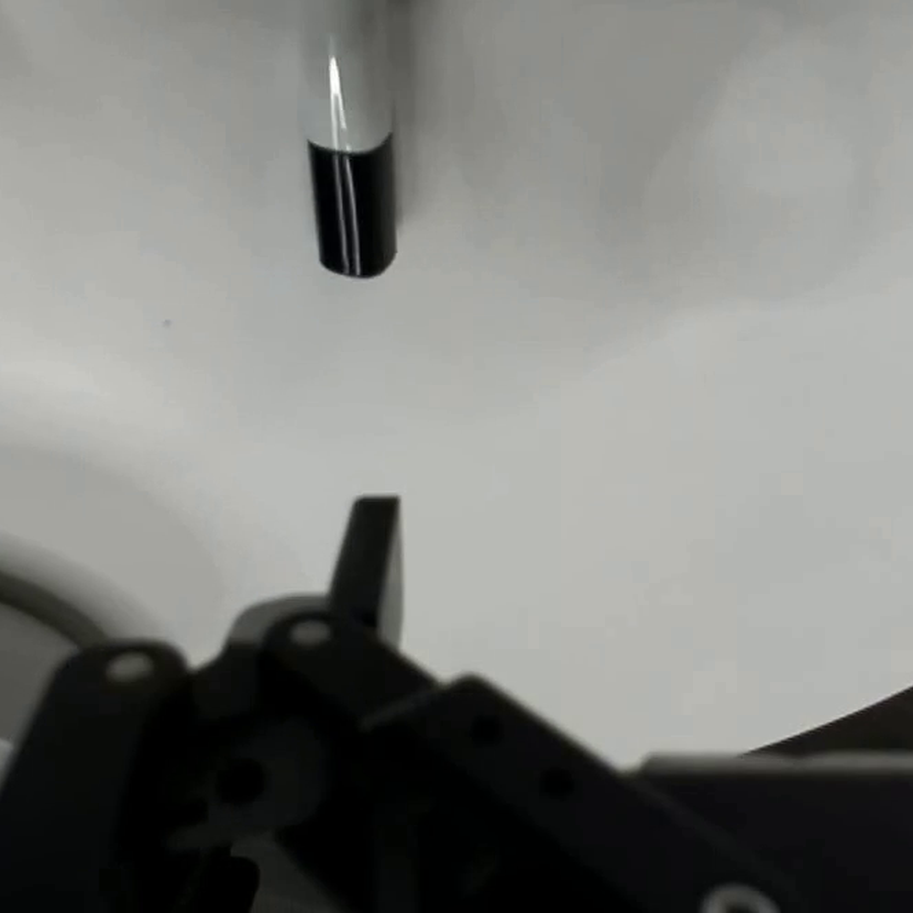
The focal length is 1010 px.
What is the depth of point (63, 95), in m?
0.23
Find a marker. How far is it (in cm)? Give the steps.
Pixel: (347, 99)
Edge pixels: (300, 101), (390, 97)
Size in the image = √((390 - 300)² + (101 - 97)²) = 90 px
Physical size ≈ 2.1 cm
Distance from the camera = focal length · physical size / size in the image = 1010 · 2.1 / 90 = 23.6 cm
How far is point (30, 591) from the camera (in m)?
0.37
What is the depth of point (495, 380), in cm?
29.9
